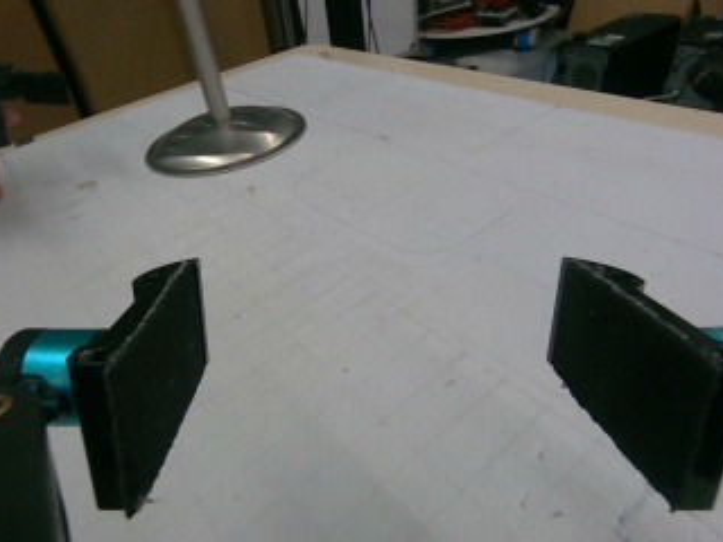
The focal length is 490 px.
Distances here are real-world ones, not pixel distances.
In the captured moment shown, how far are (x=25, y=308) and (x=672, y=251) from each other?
0.354m

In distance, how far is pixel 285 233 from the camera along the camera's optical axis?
307 millimetres

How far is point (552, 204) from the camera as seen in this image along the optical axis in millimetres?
300

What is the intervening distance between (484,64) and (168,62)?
5.208ft

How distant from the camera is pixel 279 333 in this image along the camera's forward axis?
237mm

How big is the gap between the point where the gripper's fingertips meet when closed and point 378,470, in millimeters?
91

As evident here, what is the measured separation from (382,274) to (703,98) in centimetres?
107.4

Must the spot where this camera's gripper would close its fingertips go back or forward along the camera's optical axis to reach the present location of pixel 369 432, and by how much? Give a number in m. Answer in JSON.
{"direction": "forward", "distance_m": 0.076}

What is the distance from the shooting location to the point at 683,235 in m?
0.263

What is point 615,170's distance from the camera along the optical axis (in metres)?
0.324

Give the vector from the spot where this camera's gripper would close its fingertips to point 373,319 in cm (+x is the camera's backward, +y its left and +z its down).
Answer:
(-12.5, -0.5, 1.7)

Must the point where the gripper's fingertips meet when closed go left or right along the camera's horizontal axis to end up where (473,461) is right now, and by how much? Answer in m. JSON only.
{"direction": "right", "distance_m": 0.038}

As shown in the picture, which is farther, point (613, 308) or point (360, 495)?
point (360, 495)

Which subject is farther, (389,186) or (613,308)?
(389,186)

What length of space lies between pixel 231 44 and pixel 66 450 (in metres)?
1.945

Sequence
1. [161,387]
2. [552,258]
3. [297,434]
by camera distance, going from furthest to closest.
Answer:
1. [552,258]
2. [297,434]
3. [161,387]

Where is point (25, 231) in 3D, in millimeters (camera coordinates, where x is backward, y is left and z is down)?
(-350, 252, -30)

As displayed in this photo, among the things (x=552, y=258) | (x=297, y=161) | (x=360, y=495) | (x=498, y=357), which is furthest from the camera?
(x=297, y=161)

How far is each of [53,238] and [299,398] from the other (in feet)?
0.814

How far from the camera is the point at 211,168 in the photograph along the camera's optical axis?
0.392m

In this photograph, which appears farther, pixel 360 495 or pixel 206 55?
pixel 206 55

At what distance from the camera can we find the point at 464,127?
40.4 centimetres

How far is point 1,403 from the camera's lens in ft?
0.196

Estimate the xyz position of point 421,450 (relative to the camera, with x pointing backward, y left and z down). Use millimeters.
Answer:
(-181, -22, 66)

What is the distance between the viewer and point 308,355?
0.224 metres

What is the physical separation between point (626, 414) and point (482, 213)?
226 millimetres

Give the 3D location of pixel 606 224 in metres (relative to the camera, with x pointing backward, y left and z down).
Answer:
(-0.279, -0.134, -0.025)
